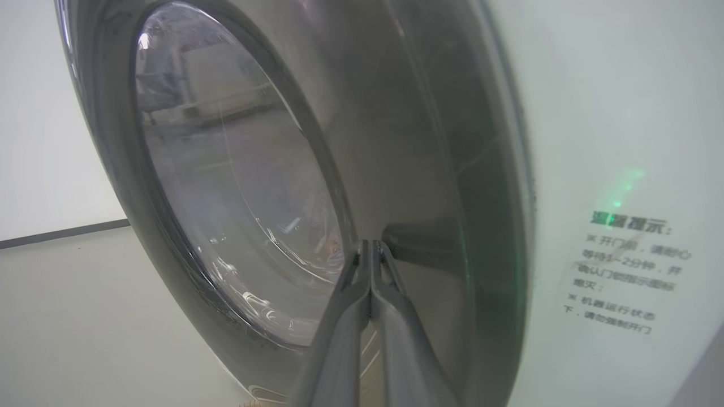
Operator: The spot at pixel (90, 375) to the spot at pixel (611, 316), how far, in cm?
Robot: Approx. 95.8 centimeters.
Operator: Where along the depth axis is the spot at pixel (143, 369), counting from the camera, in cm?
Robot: Approx. 61.9 centimeters.
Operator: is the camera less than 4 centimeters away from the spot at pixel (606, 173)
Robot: No.
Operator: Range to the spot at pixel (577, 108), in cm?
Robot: Approx. 7.0 centimeters.
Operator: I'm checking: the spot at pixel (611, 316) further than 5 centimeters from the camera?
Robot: Yes.
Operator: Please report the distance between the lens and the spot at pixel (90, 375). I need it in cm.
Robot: Approx. 60.8 centimeters.
